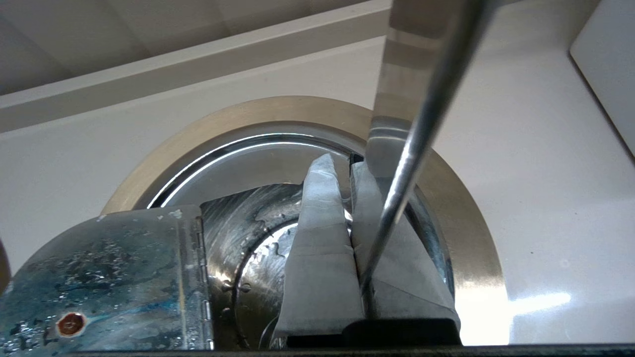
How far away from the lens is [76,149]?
11.28 inches

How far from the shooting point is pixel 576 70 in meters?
0.256

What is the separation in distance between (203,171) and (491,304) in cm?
22.5

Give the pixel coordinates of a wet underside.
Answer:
[104, 277]

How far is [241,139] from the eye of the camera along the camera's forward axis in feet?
0.842

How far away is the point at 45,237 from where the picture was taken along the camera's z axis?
261 millimetres

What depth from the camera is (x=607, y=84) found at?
227 mm

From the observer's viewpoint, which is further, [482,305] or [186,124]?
[186,124]

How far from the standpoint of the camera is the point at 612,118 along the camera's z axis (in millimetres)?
230

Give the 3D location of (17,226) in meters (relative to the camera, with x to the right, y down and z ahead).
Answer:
(-0.255, 0.040, 0.268)

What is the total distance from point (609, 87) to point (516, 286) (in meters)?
0.158

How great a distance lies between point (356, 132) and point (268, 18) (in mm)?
128

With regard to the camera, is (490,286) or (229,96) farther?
(229,96)

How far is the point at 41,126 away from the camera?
11.82 inches

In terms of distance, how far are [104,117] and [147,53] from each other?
0.072 m

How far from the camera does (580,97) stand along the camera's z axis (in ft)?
0.811

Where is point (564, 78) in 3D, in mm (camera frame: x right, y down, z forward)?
(198, -82, 255)
